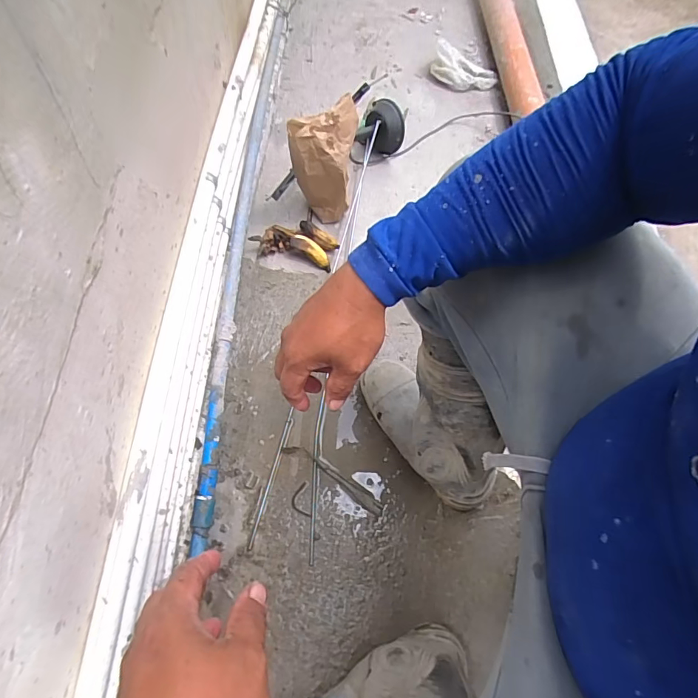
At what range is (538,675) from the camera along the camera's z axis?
0.291 m

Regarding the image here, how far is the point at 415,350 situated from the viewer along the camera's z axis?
85.8 cm

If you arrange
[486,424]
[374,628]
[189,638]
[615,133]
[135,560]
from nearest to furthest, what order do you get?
[189,638] < [615,133] < [135,560] < [486,424] < [374,628]

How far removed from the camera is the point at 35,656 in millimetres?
334

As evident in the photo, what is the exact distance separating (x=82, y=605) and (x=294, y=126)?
74.8cm

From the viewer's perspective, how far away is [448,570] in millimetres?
694

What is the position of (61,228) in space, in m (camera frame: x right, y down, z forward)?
(-0.217, -0.091, 0.326)

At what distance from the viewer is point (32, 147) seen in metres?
0.285

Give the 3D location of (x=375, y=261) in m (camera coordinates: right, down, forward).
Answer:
(0.021, -0.072, 0.358)

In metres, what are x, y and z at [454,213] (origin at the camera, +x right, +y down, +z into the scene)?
(0.083, -0.107, 0.346)

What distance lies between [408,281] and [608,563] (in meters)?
0.231

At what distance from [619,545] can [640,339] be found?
0.685ft

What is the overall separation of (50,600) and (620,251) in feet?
1.852

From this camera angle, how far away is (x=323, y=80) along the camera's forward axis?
1134 mm

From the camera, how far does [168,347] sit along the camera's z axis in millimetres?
542

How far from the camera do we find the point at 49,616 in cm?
35.2

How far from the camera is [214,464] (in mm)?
614

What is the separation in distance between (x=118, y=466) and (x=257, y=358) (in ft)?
1.257

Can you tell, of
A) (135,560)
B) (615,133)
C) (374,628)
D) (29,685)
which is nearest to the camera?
(615,133)

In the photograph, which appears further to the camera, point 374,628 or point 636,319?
point 374,628

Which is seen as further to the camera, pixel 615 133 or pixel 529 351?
pixel 529 351

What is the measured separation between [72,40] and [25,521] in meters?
0.354

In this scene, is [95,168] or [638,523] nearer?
[638,523]
